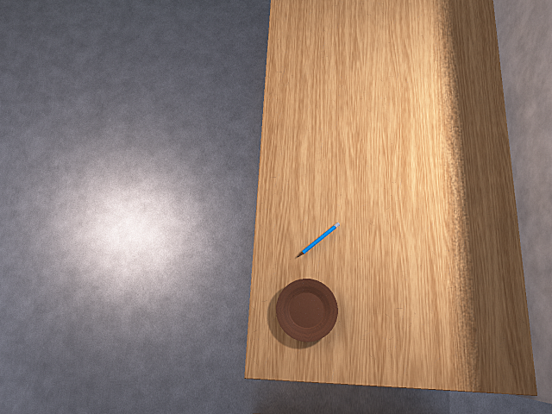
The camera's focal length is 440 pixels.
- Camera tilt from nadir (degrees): 17 degrees
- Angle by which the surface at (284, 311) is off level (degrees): 24 degrees
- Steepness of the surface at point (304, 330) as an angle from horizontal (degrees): 24 degrees
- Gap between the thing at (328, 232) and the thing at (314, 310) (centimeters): 5.8 centimeters
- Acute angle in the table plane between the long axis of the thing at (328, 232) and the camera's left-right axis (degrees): 39 degrees
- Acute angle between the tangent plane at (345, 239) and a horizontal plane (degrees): 0 degrees
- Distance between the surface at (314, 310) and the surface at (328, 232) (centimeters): 20.0 centimeters
